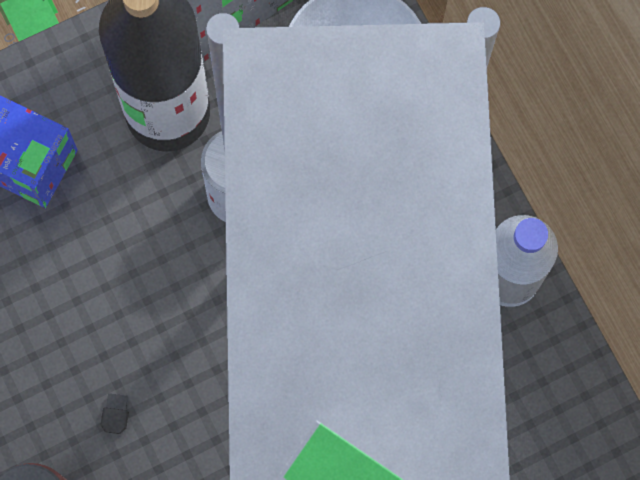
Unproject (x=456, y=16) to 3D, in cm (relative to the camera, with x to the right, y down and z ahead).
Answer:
(18.9, -30.9, 233.4)

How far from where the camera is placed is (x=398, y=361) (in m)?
1.030

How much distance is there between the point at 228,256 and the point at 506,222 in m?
0.589

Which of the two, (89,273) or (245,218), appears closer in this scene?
(245,218)

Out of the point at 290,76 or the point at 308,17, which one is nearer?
the point at 290,76

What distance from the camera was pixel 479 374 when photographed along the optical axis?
3.375 feet

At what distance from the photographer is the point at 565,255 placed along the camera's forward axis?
237.5 centimetres

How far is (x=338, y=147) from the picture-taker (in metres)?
1.063

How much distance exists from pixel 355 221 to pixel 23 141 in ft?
2.247

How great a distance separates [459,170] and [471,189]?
1.4cm

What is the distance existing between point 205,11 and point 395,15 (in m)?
0.216

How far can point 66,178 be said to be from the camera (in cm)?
172.2

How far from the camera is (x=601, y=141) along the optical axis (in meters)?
1.984

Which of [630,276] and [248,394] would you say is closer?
[248,394]

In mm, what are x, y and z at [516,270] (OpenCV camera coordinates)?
(183, 28, 1571)

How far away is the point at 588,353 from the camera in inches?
66.27

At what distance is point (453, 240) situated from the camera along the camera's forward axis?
104.9cm
